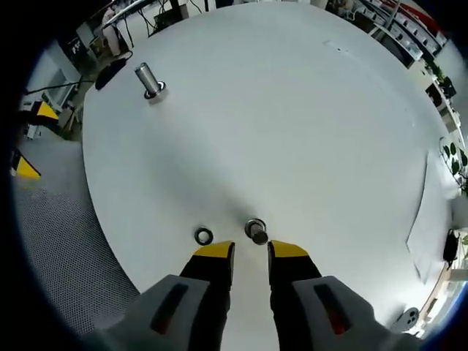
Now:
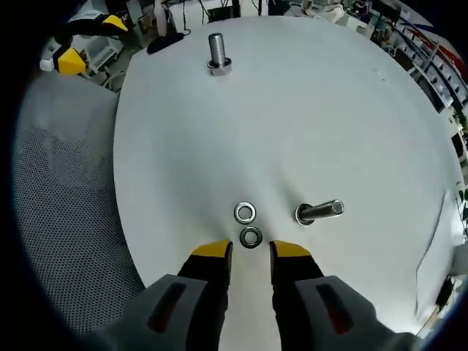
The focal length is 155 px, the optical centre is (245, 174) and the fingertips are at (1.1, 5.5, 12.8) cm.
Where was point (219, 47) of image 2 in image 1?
[148, 77]
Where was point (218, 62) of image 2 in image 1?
[153, 90]
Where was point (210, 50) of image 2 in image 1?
[141, 81]
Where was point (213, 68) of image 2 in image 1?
[150, 98]
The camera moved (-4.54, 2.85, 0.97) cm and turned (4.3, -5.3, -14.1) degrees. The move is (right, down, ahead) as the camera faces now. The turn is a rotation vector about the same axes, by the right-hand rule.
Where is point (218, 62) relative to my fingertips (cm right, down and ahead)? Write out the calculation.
In image 1: (153, 90)
Lens distortion: significant, but it mostly cancels in the depth
Without the rotation = (153, 90) rotated by (-4.3, 5.3, 14.1) degrees = (194, 91)
Parallax in y = 91 − 62 = 29 px
Pixels from centre = 91 − 174 = -83 px
Depth = (focal length × move down − pixels from centre × move ahead) / parallax = (155 × 2.85 − (-83) × 0.97) / 29 = (441.75 − (-80.51)) / 29 = 522.26 / 29 = 18.0 cm
Right of the camera ≈ -3.9 cm
Down from the camera ≈ -16.2 cm
From the fingertips = (right, down, depth) − fingertips = (-3.9, -16.2, 18.0) − (1.1, 5.5, 12.8) = (-5.0, -21.7, 5.2) cm
Between the fingers? no
